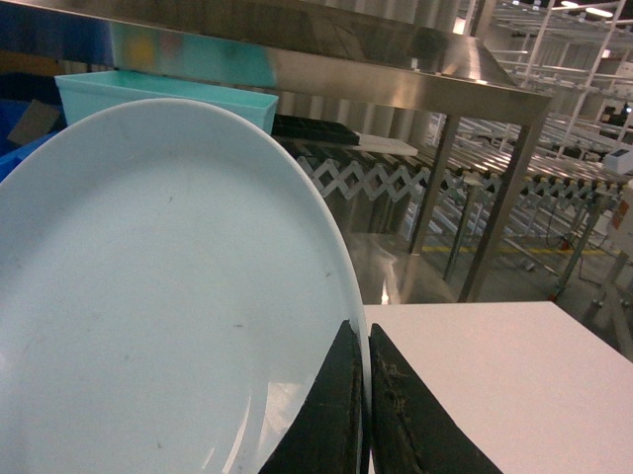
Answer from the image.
The distance from the camera to the spot at (x=420, y=415) is 7.0 centimeters.
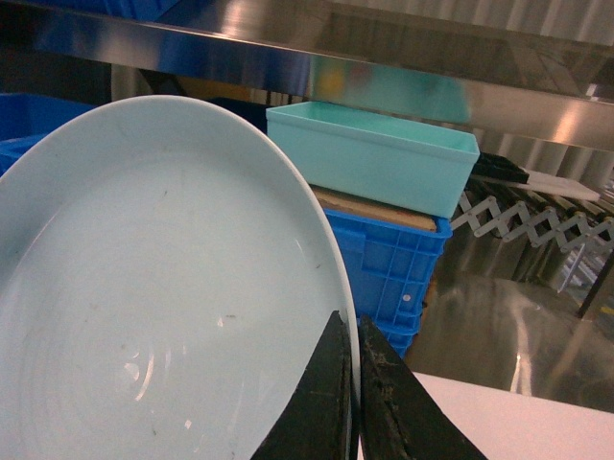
The distance from the camera to the tray seen at (x=144, y=287) is 13.7 centimeters.
